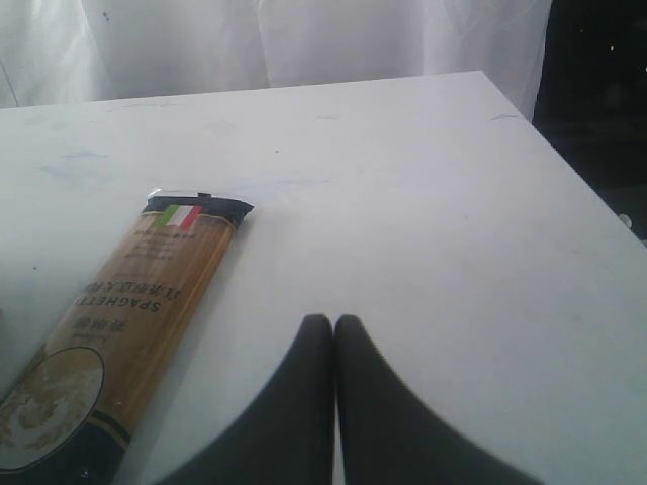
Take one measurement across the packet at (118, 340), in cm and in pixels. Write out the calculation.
Physical span: about 8.1 cm
Opposite edges: (65, 313), (167, 366)
Span in the image = sqrt((167 - 65)^2 + (366 - 313)^2) = 115 px
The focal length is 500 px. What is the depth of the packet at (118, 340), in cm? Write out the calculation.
Depth = focal length * physical span / span in the image = 500 * 8.1 / 115 = 35.2 cm
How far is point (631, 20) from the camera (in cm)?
188.1
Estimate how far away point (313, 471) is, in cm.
6.0
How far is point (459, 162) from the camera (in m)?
0.529
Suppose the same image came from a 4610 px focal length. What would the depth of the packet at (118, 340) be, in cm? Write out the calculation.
Depth = focal length * physical span / span in the image = 4610 * 8.1 / 115 = 324.7 cm
